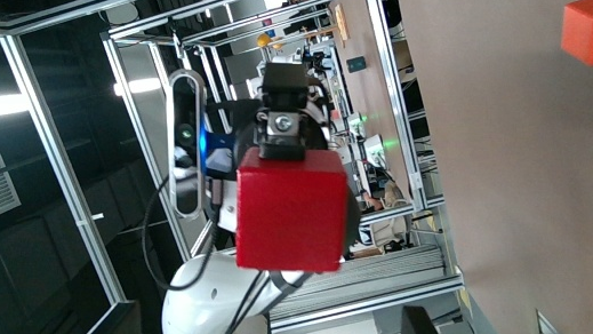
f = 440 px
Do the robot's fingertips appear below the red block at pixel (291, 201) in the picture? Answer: Yes.
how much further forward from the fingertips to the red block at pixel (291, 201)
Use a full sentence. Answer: Along where the gripper points, the separation between its tips and the red block at pixel (291, 201) is 10 centimetres.
